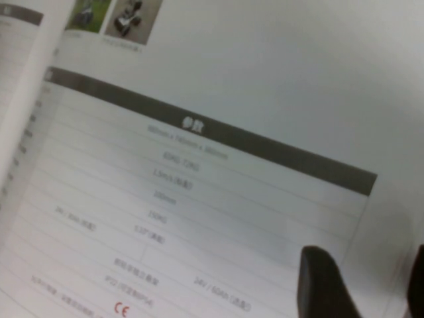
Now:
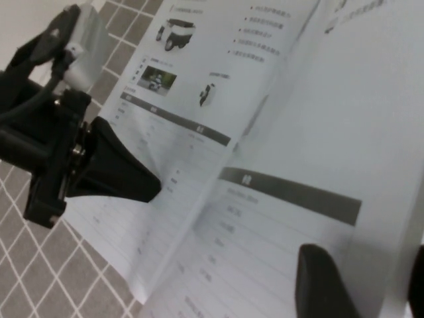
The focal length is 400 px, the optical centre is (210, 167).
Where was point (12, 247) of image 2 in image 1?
out of view
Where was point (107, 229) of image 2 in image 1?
out of view
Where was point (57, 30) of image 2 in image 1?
out of view
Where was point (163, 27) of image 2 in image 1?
out of view
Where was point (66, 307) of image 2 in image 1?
out of view
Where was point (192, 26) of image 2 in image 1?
out of view
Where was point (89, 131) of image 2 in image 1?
out of view
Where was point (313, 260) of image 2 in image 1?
on the gripper
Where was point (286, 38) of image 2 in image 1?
out of view
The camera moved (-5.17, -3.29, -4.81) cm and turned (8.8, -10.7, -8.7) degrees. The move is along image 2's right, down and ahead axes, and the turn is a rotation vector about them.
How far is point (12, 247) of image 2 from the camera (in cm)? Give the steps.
Match in image 1: out of view, so can't triangulate
Depth ≈ 44.9 cm
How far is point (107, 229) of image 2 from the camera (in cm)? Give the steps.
Match in image 1: out of view, so can't triangulate
Depth ≈ 35.8 cm
